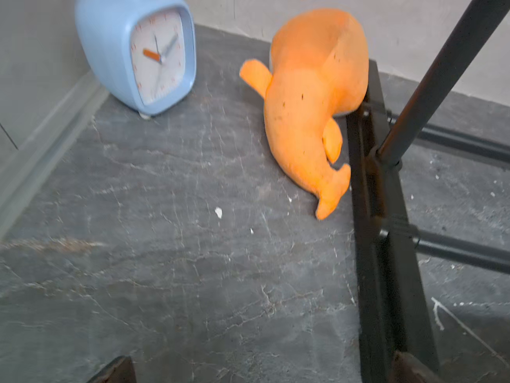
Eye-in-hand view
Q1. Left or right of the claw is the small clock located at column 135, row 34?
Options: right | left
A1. left

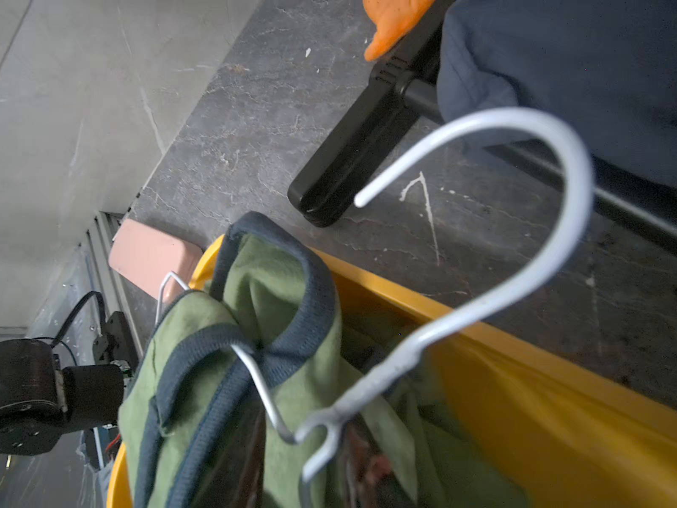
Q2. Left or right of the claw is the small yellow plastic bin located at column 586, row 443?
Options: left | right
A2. right

